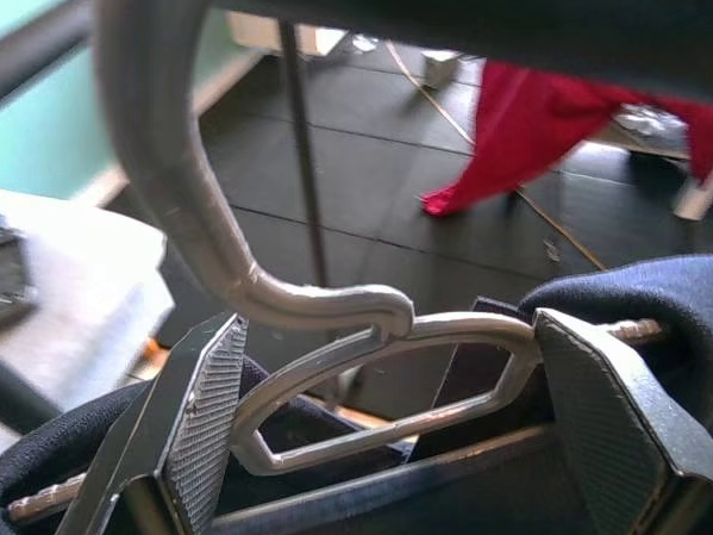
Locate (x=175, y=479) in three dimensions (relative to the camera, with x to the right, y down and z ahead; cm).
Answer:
(-2.6, 3.0, 6.8)

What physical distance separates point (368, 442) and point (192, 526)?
0.07 m

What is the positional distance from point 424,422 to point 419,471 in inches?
0.48

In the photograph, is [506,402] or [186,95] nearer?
[186,95]

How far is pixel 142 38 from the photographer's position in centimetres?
6.5

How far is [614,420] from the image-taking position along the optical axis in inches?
3.04

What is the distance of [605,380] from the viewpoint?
8.0 centimetres

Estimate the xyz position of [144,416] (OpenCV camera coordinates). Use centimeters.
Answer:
(-3.3, 2.3, 7.4)

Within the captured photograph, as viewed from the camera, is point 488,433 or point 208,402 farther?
point 488,433

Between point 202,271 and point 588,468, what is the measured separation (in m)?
0.07

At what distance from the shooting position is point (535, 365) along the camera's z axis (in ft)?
0.36

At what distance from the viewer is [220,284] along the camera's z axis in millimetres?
69

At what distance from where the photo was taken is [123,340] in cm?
82.1

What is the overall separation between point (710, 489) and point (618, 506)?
0.054 ft

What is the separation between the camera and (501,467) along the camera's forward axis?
11.7 centimetres

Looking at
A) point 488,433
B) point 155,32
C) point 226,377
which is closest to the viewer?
point 155,32

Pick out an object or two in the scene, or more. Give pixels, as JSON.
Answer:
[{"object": "hanger", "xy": [366, 385]}, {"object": "grey hook", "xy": [174, 181]}]

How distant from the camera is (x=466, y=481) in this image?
0.12 metres
